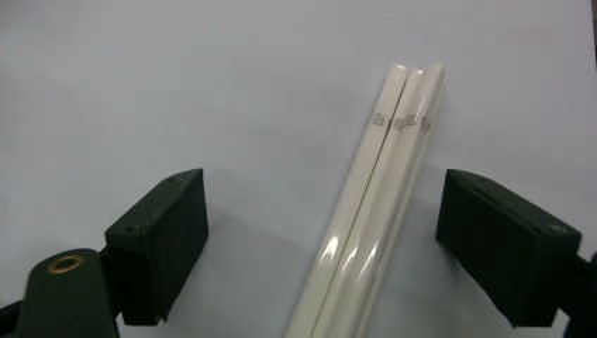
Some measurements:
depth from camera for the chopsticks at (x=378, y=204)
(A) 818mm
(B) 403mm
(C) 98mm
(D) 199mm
C
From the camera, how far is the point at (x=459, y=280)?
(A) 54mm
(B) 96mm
B
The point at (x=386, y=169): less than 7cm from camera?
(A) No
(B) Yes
A
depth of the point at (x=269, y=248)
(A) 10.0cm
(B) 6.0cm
A
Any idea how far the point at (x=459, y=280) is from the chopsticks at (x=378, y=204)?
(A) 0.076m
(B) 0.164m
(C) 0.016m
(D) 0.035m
D
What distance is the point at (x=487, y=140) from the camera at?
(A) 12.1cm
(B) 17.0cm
A
